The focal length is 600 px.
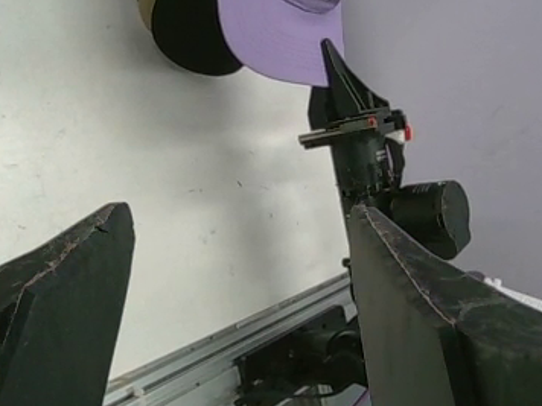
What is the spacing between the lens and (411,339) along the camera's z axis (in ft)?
0.290

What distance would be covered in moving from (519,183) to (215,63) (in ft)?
1.519

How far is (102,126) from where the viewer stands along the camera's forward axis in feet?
1.923

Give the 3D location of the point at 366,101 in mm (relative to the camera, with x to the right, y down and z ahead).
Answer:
(96, -103, 599)

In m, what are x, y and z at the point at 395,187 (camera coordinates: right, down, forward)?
(0.123, -0.016, 0.597)

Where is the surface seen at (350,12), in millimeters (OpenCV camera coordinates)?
(129, -307, 944)

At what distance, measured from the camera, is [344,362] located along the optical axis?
664mm

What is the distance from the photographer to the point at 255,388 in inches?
27.05

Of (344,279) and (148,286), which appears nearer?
(148,286)

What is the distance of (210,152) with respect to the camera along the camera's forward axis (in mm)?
690

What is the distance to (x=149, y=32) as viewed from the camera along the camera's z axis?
641 mm

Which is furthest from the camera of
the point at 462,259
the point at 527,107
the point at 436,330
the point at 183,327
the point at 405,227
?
the point at 462,259

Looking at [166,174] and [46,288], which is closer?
[46,288]

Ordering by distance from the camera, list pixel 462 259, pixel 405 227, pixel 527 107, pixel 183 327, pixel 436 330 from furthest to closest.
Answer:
pixel 462 259, pixel 527 107, pixel 183 327, pixel 405 227, pixel 436 330

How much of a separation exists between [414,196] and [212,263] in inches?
9.45

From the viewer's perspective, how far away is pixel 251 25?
51.9 centimetres

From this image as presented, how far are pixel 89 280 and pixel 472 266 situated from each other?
2.775 feet

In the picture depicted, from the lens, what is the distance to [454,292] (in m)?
0.091

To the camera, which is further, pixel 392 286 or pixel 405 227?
pixel 405 227

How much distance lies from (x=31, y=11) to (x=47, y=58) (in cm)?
4.6

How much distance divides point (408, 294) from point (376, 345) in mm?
29

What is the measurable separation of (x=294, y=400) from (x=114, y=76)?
0.434 metres

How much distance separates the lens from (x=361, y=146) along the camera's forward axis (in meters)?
0.580
